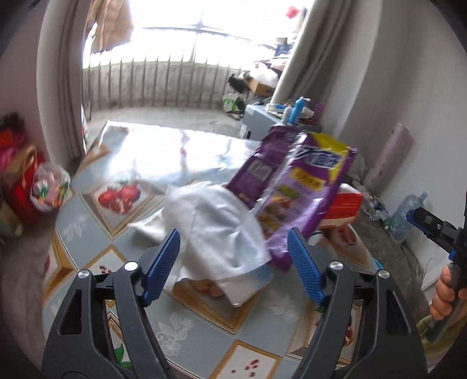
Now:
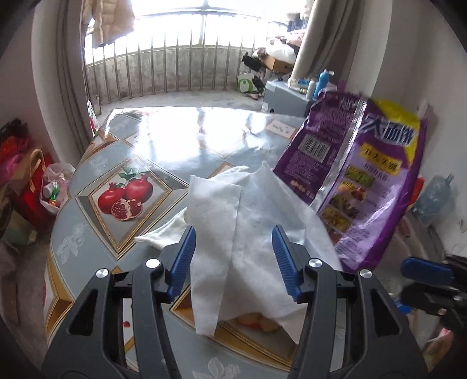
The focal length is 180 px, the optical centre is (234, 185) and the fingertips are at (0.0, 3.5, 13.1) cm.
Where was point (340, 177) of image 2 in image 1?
[274, 192]
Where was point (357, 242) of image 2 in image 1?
[283, 238]
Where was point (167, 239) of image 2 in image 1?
[149, 228]
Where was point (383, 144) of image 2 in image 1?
[311, 168]
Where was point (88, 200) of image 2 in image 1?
[91, 197]
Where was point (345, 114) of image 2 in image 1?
[287, 144]
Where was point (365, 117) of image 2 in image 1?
[301, 148]
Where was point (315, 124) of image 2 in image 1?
[263, 152]
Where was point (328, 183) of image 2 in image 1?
[264, 195]
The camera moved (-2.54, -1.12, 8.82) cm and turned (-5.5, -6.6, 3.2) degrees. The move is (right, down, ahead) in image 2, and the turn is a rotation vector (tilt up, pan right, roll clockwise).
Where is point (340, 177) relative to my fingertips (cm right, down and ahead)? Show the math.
Same point in image 1: (274, 192)
Lens distortion: too large to triangulate
Estimated depth ≈ 17.3 cm
Right of the camera ≈ 11.7 cm
Down from the camera ≈ -0.9 cm
Offset = (right, down, depth) − fingertips = (11.7, -0.9, 17.3) − (0.0, 3.5, 13.1) = (11.7, -4.4, 4.2) cm
If I closed now, would that point be between the fingertips? no
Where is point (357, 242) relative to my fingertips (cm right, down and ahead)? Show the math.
Same point in image 1: (283, 238)
Lens distortion: too large to triangulate
Estimated depth ≈ 14.4 cm
Right of the camera ≈ 12.4 cm
Down from the camera ≈ 5.8 cm
Offset = (right, down, depth) − fingertips = (12.4, 5.8, 14.4) − (0.0, 3.5, 13.1) = (12.4, 2.3, 1.3) cm
If I closed now, would that point be between the fingertips? no
